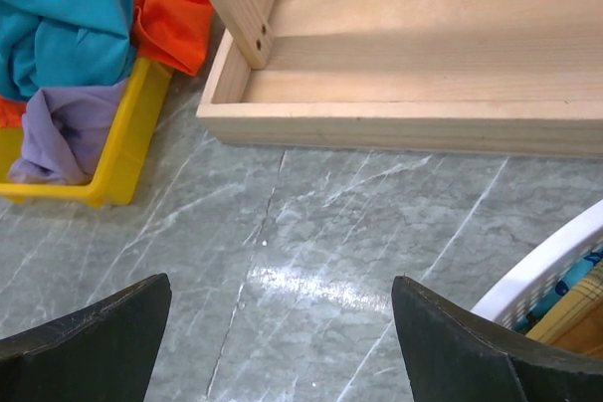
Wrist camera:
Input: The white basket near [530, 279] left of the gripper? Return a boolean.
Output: False
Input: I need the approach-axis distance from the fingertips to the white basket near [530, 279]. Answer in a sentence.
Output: The forward offset of the white basket near [530, 279] from the gripper's fingertips along the gripper's axis is 3.7 centimetres.
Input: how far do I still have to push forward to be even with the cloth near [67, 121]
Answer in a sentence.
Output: For the fingertips to be even with the cloth near [67, 121], the arm must advance 27.9 centimetres.
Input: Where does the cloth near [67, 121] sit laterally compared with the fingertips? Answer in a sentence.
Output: I need to move sideways to line up with the cloth near [67, 121], and the move is 23.9 centimetres left.
